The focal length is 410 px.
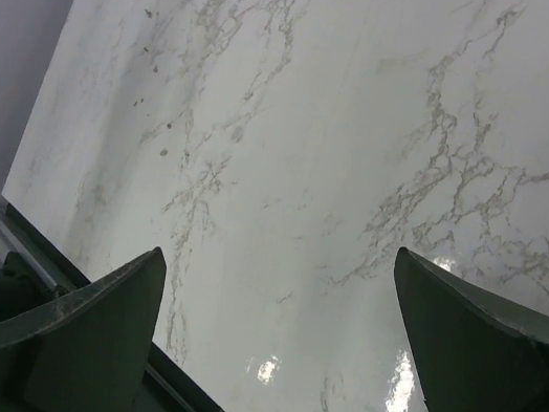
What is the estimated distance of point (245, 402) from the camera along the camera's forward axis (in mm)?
239

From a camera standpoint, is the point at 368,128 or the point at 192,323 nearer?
the point at 368,128

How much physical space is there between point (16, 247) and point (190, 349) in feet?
1.246

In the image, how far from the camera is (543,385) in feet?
0.213

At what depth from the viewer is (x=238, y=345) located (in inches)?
9.98

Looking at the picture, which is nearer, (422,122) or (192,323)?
(422,122)

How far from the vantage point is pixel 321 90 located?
259mm

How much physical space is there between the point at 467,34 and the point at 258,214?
15.7 centimetres

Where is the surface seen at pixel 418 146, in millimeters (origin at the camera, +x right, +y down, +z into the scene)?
(73, -30, 206)

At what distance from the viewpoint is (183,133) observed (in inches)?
13.81

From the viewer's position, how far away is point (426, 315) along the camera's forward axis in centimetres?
11.9

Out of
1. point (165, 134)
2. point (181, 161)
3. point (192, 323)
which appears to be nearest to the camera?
point (192, 323)

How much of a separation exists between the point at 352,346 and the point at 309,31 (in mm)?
204

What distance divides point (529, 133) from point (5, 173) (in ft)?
2.536

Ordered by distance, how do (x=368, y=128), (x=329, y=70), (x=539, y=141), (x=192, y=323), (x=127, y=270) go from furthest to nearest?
(x=192, y=323), (x=329, y=70), (x=368, y=128), (x=539, y=141), (x=127, y=270)

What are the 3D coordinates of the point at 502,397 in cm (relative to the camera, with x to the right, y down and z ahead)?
(4.4, 3.7, 7.7)

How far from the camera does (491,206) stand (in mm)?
177

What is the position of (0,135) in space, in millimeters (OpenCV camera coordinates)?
(-453, -116, 681)

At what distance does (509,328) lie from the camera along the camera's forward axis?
0.078 meters

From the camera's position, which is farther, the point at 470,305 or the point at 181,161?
the point at 181,161

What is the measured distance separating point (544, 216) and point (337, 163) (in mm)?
108

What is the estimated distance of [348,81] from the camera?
0.247 metres

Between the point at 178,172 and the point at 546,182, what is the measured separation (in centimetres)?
26.1
